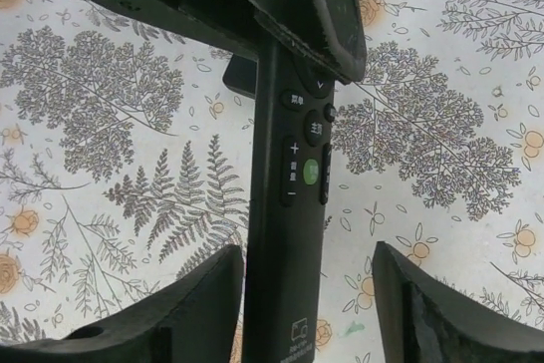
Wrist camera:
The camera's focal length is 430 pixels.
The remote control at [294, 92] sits 55 millimeters from the gripper's fingertips.
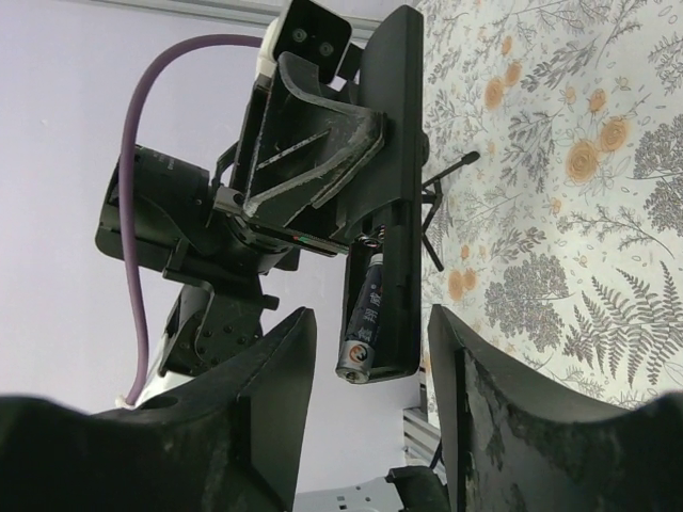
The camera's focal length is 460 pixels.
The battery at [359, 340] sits 12 millimeters from the gripper's fingertips.
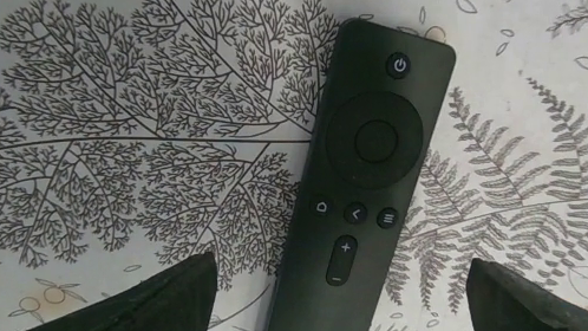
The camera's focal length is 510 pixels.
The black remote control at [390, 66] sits 64 millimeters from the gripper's fingertips.
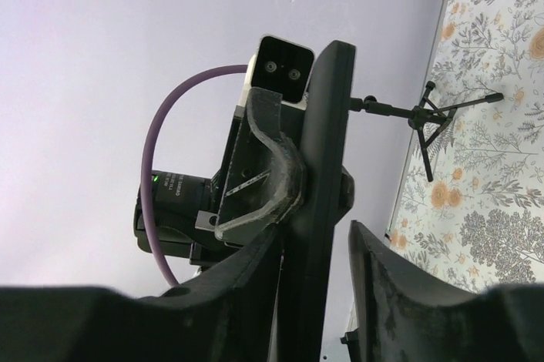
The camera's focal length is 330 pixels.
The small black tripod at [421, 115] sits 449 millimeters from the gripper's fingertips.
